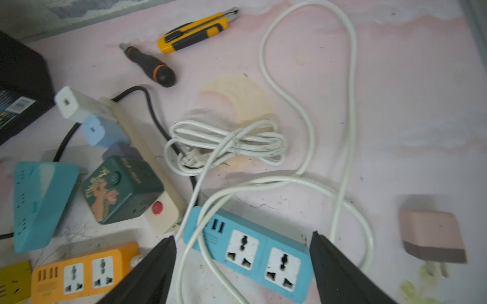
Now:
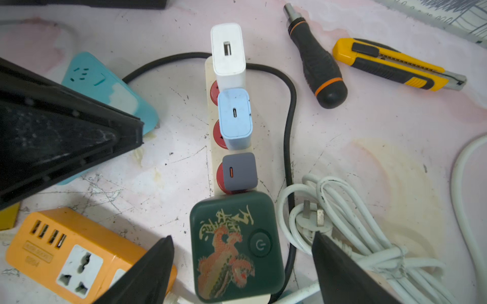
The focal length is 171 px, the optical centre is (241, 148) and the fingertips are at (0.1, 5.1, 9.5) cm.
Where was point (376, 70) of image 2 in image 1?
[188, 42]
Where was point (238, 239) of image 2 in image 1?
[105, 184]
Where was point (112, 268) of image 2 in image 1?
[89, 263]
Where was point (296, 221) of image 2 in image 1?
[181, 161]
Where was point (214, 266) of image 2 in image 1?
[99, 204]
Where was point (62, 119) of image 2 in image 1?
out of view
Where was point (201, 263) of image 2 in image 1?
[92, 207]
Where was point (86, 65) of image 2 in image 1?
[21, 169]
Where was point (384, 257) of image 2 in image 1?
[223, 142]
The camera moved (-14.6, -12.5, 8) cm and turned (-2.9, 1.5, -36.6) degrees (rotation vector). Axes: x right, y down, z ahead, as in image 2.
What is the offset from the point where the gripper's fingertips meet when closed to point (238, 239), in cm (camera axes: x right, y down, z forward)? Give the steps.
Match in image 1: (105, 184)
Lens distortion: small
Corrected for the turn = (105, 184) rotated by (2.9, -1.5, 36.6) degrees = (105, 85)
Shift in y = 85 − 239 = -154 px
Pixels from centre = 85 − 148 = -63 px
Depth = (focal length × move down − pixels from centre × move ahead) / shift = (171 × (-12.5) − (-63) × 8) / (-154) = (-2137.5 − (-504)) / (-154) = -1633.5 / (-154) = 10.6 cm
Right of the camera ≈ -0.2 cm
Down from the camera ≈ 5.3 cm
From the fingertips = (right, down, depth) − fingertips = (-0.2, 5.3, 10.6) − (0.1, 5.1, 9.5) = (-0.3, 0.2, 1.1) cm
Between the fingers? maybe
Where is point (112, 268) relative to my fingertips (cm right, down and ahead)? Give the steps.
Match in image 1: (89, 263)
Lens distortion: small
Corrected for the turn = (89, 263) rotated by (2.9, -1.5, 36.6) degrees = (47, 140)
Shift in y = 140 − 268 = -128 px
Pixels from centre = 140 − 148 = -8 px
Depth = (focal length × move down − pixels from centre × move ahead) / shift = (171 × (-12.5) − (-8) × 8) / (-128) = (-2137.5 − (-64)) / (-128) = -2073.5 / (-128) = 16.2 cm
Right of the camera ≈ -12.3 cm
Down from the camera ≈ 10.6 cm
From the fingertips = (right, down, depth) − fingertips = (-12.3, 10.6, 16.2) − (0.1, 5.1, 9.5) = (-12.4, 5.5, 6.7) cm
Between the fingers? no
